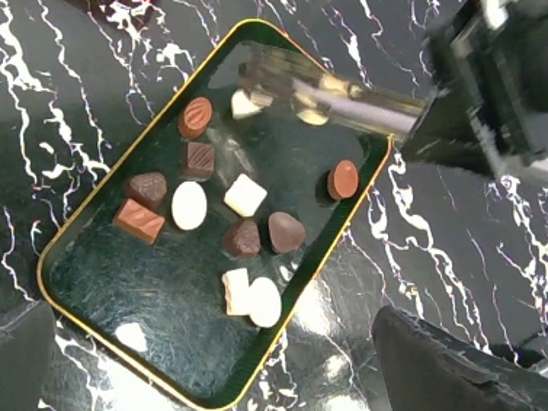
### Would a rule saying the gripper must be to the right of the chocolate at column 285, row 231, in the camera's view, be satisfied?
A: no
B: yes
A

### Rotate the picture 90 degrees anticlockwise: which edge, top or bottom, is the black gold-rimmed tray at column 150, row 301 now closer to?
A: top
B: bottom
B

